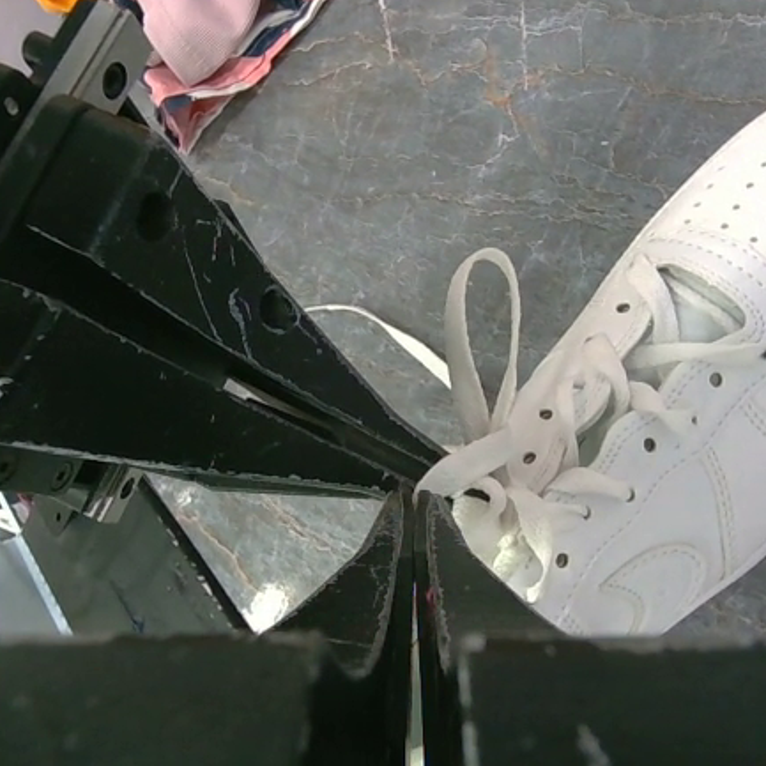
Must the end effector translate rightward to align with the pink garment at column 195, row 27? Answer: no
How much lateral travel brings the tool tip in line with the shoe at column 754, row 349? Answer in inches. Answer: I'd say 3.6 in right.
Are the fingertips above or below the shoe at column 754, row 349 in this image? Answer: In the image, the fingertips are below the shoe at column 754, row 349.
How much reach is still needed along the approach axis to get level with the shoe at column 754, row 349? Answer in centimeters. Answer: 5.1 cm along the approach axis.
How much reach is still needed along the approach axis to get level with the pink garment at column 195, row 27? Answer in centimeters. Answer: Still 35.6 cm.
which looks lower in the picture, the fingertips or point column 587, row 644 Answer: Point column 587, row 644 is lower in the picture.
